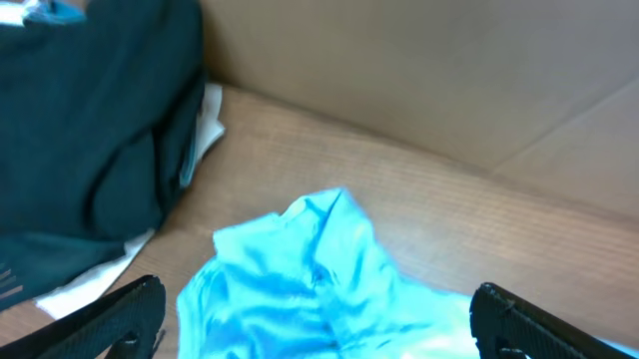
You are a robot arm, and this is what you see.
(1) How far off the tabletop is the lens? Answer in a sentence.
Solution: The lens's height over the tabletop is 32.9 centimeters.
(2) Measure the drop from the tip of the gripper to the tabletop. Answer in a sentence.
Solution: The tool tip's height over the tabletop is 22.8 centimeters.
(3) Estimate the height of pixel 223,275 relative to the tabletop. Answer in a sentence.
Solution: Pixel 223,275 is 1.6 centimeters above the tabletop.
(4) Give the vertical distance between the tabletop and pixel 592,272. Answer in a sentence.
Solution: Relative to the tabletop, the height of pixel 592,272 is 0.0 centimeters.
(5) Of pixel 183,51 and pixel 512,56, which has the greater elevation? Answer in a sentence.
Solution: The one that's higher is pixel 512,56.
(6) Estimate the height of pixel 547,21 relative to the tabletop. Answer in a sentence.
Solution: Relative to the tabletop, the height of pixel 547,21 is 19.2 centimeters.
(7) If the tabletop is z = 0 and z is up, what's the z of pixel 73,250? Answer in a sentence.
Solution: Relative to the tabletop, the height of pixel 73,250 is 7.9 centimeters.
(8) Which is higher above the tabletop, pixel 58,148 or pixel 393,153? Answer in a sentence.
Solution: Of pixel 58,148 and pixel 393,153, pixel 58,148 is higher.
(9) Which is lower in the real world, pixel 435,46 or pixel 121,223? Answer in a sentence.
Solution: Of pixel 435,46 and pixel 121,223, pixel 121,223 is lower.
